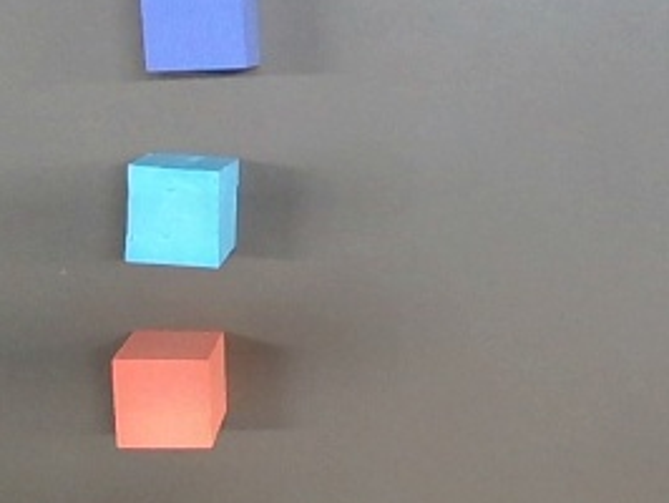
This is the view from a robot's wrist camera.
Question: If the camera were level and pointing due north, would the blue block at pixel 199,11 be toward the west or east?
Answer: West.

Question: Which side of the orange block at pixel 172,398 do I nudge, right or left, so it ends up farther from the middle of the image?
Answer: Right.

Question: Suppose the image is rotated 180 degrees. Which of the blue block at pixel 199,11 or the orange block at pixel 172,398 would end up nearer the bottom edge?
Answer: The blue block.

